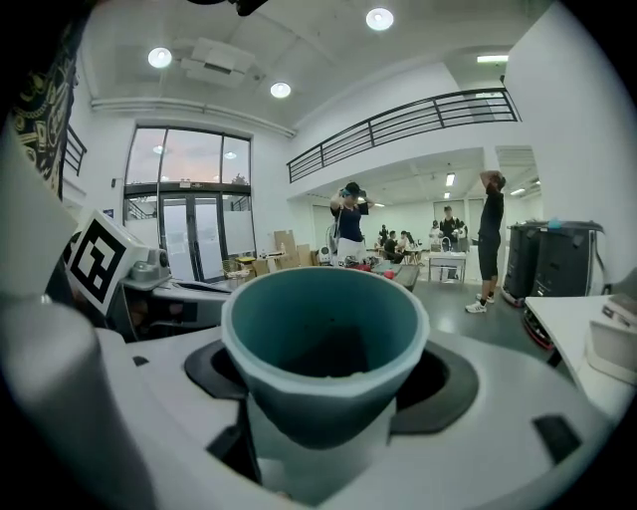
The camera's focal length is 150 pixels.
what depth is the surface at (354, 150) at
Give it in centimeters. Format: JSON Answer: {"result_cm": 317.6}
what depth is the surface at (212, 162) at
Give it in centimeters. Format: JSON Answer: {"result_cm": 324.6}
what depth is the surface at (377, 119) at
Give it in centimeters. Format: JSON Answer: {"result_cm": 259.8}
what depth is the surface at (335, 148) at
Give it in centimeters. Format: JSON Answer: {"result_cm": 344.6}
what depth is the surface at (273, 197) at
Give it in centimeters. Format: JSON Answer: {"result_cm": 442.4}
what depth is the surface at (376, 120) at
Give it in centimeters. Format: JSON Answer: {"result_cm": 261.8}
